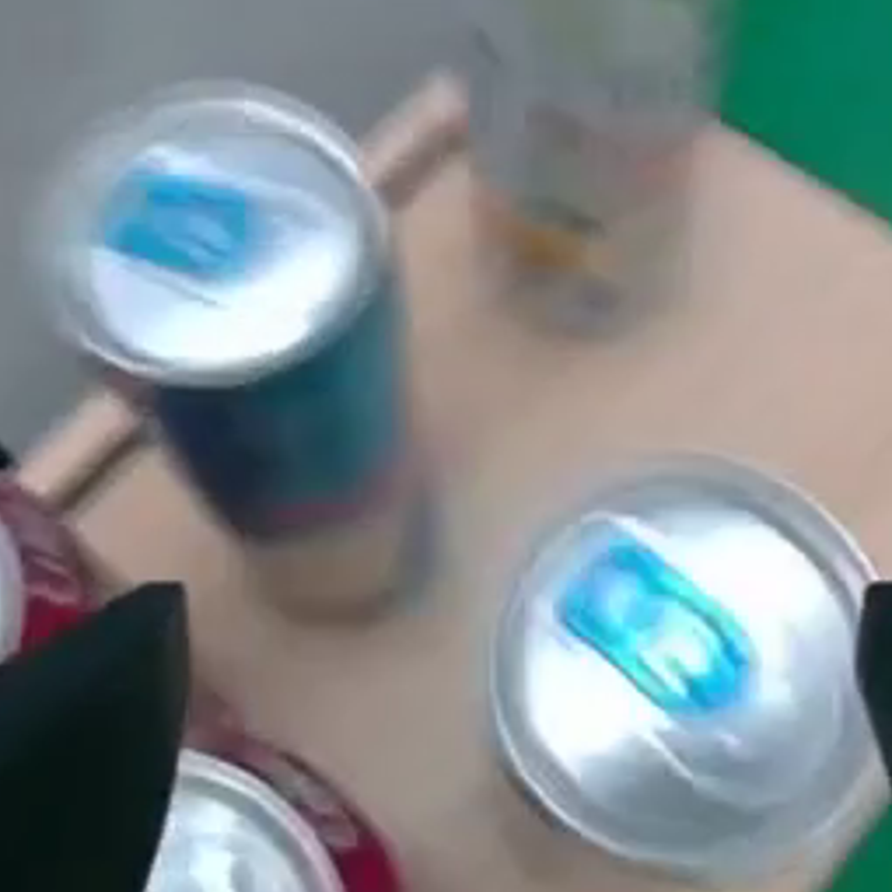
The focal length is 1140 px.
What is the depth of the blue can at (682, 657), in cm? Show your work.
Real size ~ 5.0 cm
Endpoints: (671, 476), (696, 881)
Apparent size = sqrt((696 - 671)**2 + (881 - 476)**2) = 406 px
Depth = focal length * real size / apparent size = 1140 * 5.0 / 406 = 14.0 cm
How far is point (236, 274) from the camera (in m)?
0.16
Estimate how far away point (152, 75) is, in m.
1.47
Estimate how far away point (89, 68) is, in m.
1.48
